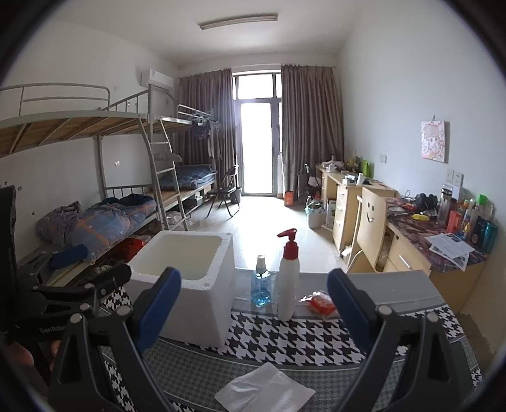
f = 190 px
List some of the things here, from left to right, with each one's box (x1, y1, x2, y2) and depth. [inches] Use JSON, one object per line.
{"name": "white foam box", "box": [125, 231, 236, 347], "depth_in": 10.2}
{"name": "white air conditioner", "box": [141, 69, 174, 90], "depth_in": 93.0}
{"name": "blue plaid quilt", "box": [159, 164, 217, 190], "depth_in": 125.9}
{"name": "black folding chair", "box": [206, 164, 240, 218], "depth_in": 129.4}
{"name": "trash bin", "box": [230, 187, 242, 204], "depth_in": 131.3}
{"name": "clear blue spray bottle", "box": [251, 255, 272, 307], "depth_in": 15.5}
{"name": "white pump bottle", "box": [277, 229, 300, 322], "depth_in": 13.0}
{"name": "red plastic package", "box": [300, 291, 337, 318], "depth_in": 14.9}
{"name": "trash bin", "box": [305, 200, 326, 229], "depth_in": 96.8}
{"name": "wooden chair", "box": [346, 187, 387, 273], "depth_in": 42.1}

